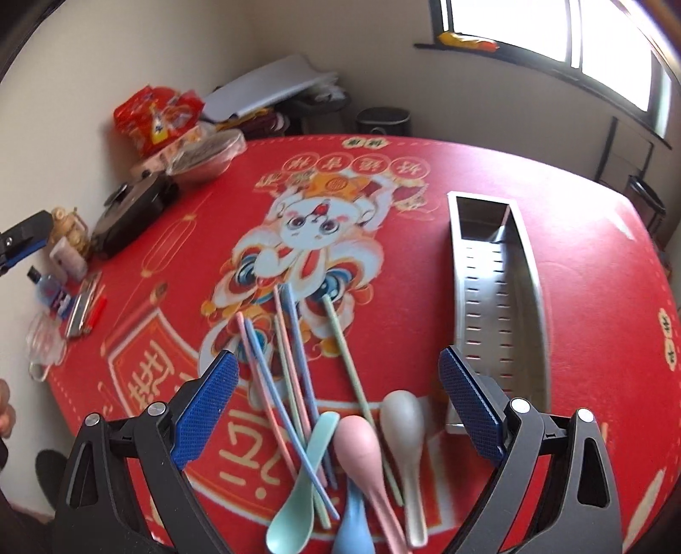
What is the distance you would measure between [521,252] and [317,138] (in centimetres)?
51.1

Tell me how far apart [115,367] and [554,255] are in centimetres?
65.7

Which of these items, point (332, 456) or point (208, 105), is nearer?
point (332, 456)

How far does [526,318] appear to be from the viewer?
0.722 ft

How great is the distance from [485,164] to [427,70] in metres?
0.807

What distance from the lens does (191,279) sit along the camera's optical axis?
35.0 centimetres

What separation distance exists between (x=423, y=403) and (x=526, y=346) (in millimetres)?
121

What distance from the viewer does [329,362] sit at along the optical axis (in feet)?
0.818

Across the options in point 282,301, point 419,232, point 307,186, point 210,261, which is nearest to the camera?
point 282,301

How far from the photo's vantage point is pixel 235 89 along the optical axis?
0.774 metres

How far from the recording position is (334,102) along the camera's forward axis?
87.5 centimetres

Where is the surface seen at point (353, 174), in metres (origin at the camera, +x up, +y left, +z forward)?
(0.194, -0.032, 0.439)

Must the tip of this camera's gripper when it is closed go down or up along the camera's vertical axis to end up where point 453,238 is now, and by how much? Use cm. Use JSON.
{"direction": "up", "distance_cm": 8.5}

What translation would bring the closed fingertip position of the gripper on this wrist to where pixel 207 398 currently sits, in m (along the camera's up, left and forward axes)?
(-0.008, 0.051, -0.043)

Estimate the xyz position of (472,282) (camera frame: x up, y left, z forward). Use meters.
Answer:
(0.001, -0.157, 0.274)

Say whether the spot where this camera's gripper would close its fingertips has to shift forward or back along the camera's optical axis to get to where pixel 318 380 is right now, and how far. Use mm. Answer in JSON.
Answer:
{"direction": "forward", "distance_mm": 110}

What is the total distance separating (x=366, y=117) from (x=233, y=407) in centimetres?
113.7

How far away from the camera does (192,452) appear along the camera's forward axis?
0.068 m

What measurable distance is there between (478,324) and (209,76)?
1.222 metres

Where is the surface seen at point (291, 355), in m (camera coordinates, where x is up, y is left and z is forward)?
(-0.072, 0.045, 0.257)

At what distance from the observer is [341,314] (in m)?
0.279

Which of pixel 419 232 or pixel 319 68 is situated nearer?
pixel 419 232

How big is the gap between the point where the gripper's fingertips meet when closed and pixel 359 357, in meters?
0.125

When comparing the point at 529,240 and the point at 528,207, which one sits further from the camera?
the point at 528,207

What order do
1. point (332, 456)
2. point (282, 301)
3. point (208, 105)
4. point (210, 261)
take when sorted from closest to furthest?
point (332, 456), point (282, 301), point (210, 261), point (208, 105)

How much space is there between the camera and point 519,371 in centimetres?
20.3

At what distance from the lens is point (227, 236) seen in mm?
392
